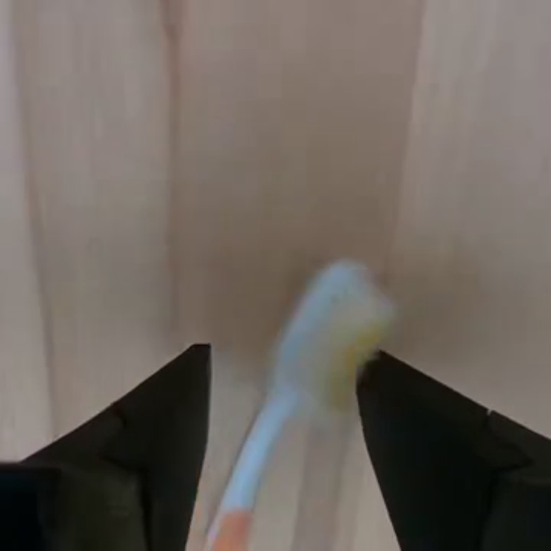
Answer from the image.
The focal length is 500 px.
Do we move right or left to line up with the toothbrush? right
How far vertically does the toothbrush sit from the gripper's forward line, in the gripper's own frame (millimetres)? up by 8
